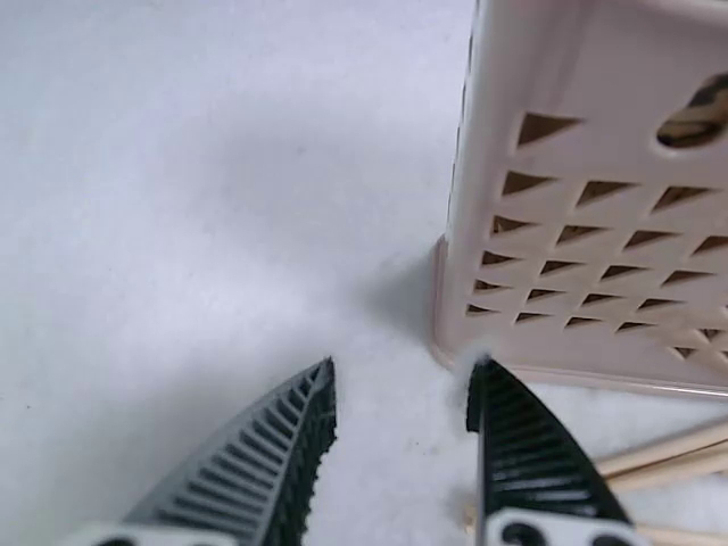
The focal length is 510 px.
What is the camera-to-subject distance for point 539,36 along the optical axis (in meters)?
0.081

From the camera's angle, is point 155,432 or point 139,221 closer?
point 155,432

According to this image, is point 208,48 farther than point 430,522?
Yes

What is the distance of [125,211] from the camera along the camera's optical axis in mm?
256

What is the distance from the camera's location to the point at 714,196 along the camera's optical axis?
3.94 inches

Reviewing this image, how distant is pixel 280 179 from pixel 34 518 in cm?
17.4

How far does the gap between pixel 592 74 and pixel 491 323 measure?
0.319ft

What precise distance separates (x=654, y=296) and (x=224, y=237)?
181 millimetres

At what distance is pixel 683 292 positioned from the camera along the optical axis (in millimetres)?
132

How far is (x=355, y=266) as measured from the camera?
0.231 meters

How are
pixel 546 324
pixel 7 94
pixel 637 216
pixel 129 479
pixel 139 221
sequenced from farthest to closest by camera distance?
pixel 7 94, pixel 139 221, pixel 129 479, pixel 546 324, pixel 637 216

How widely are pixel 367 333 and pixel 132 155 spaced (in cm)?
16.6

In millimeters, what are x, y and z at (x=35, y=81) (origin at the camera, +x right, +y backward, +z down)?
(-199, -313, -118)

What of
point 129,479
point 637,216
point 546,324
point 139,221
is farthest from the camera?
point 139,221

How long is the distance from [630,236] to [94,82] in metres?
0.313

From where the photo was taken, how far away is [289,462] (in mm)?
92

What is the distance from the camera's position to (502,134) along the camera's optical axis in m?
0.098

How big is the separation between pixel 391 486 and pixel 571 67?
0.150 m

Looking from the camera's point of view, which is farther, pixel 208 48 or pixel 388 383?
pixel 208 48

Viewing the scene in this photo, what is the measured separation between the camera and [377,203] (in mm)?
250

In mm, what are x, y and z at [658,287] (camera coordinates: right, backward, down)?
(75, -131, 3)

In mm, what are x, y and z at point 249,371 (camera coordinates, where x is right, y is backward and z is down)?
(-46, -208, 39)

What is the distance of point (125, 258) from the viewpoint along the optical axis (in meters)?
0.241
